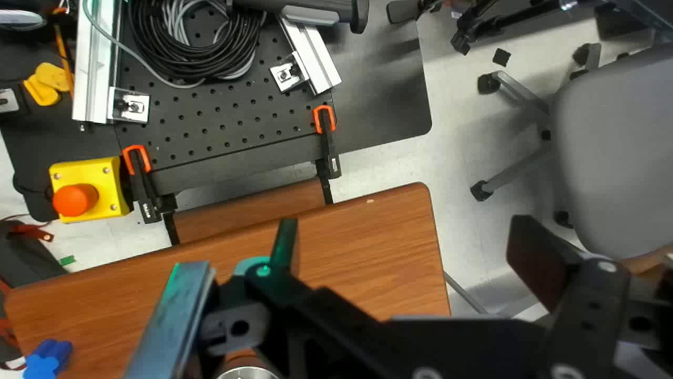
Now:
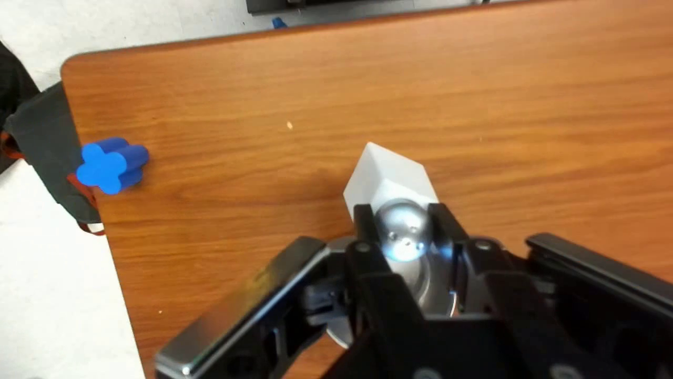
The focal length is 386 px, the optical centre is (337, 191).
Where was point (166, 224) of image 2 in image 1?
out of view
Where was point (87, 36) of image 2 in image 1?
out of view
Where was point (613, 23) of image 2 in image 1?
[347, 223]
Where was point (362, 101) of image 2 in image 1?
hidden
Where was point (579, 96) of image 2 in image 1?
[339, 262]
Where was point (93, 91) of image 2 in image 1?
[28, 312]
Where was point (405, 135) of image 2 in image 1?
hidden
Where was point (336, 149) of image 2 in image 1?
hidden
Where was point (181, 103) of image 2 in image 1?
[92, 309]
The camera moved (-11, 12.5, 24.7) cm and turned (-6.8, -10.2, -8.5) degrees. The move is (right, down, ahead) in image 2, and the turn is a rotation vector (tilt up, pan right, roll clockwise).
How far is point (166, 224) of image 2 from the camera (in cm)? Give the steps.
Match in image 1: out of view, so can't triangulate
Depth: about 36.4 cm
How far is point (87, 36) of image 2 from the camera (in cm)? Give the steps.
Match in image 1: out of view, so can't triangulate
Depth: about 98.3 cm
